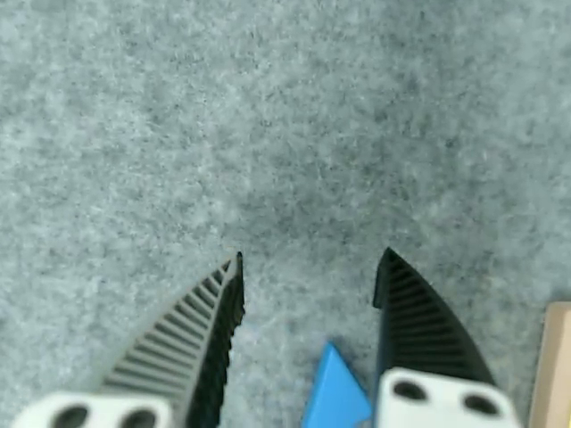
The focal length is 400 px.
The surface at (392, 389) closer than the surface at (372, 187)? yes
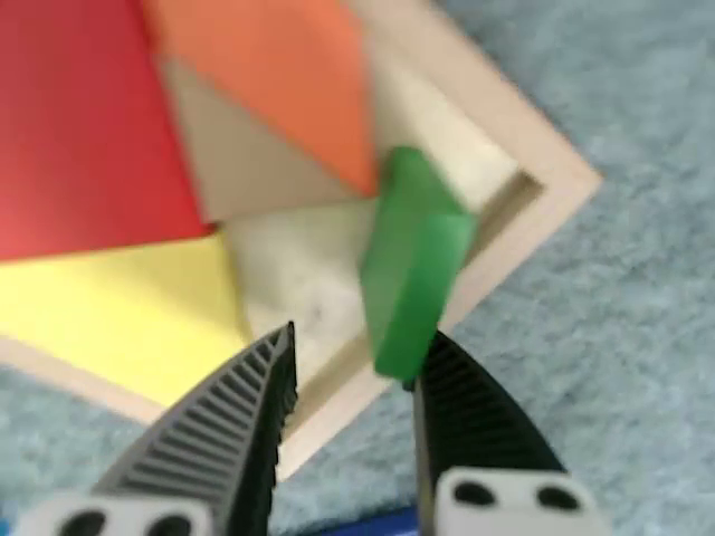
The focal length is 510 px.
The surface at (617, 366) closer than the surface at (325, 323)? no
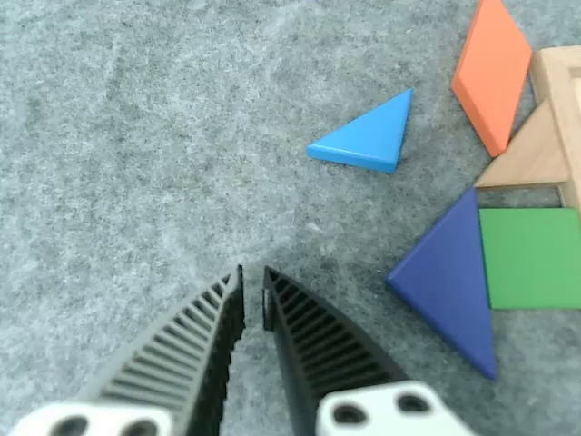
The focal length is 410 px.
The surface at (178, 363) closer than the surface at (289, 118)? yes
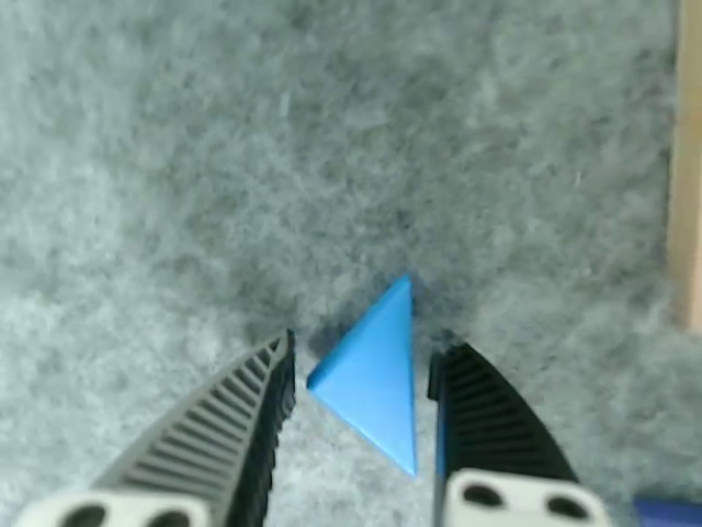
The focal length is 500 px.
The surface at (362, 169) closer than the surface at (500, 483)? no
